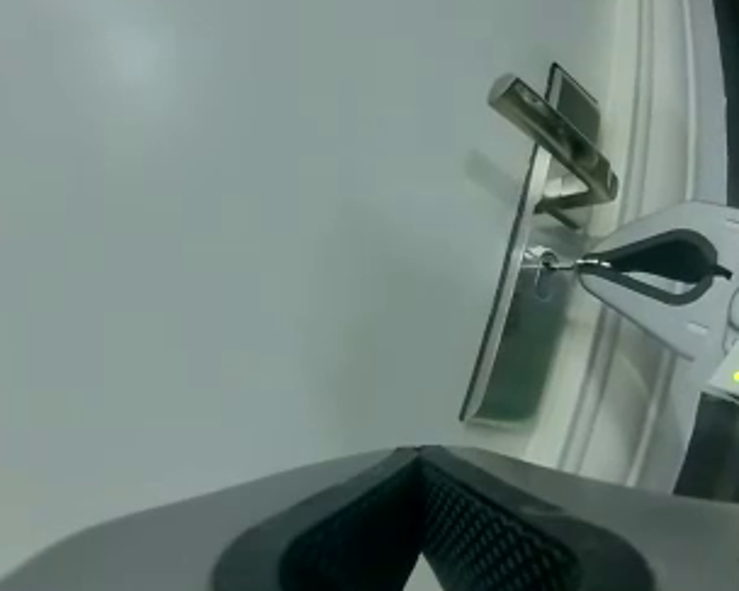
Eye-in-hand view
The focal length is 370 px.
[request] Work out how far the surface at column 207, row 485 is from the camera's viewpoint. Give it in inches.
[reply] The camera is 8.2 in from the surface at column 207, row 485.
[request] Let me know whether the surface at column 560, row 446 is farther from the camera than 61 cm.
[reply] No
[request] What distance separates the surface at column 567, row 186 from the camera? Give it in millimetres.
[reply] Looks like 263 mm.
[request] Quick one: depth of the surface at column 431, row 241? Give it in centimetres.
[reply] I'd say 24.9 cm.
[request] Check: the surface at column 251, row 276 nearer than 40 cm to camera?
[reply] Yes
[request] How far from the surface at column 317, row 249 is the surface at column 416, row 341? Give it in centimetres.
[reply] Somewhere around 9.2 cm.
